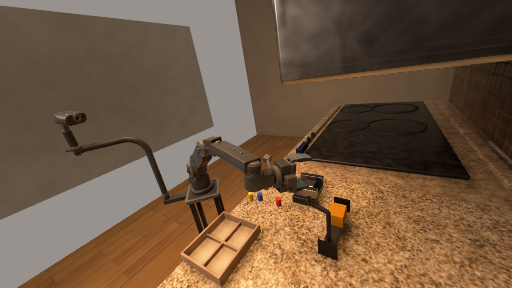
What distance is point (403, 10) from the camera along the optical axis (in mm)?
222

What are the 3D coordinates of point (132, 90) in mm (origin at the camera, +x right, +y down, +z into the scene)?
(-2833, -1227, 4315)

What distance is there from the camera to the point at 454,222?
643mm

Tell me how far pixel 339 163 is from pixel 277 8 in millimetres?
974

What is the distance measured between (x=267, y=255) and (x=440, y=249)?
1.726 feet

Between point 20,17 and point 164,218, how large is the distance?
391.3cm

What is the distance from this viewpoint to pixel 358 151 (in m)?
1.169

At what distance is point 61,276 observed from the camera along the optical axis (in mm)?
1785

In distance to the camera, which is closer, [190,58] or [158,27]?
[158,27]

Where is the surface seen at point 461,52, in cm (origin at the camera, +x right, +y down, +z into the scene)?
(23.0, -10.2, 21.0)

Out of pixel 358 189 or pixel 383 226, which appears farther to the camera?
pixel 358 189

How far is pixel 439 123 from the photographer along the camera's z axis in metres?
1.431

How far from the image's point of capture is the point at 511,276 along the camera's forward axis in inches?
18.83

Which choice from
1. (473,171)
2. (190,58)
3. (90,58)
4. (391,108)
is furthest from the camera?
(190,58)

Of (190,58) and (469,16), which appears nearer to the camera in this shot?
(469,16)

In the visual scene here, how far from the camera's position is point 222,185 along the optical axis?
2.836m

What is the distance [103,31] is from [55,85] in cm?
141.2

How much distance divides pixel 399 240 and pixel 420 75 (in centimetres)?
319.6

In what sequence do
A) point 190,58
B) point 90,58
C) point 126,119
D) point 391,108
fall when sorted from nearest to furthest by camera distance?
point 391,108
point 90,58
point 126,119
point 190,58

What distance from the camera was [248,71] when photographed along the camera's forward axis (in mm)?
4299

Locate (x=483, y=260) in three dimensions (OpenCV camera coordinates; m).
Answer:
(0.631, 0.323, 0.522)

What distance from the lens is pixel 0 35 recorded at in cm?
280.6

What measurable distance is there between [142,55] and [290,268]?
535.7 centimetres
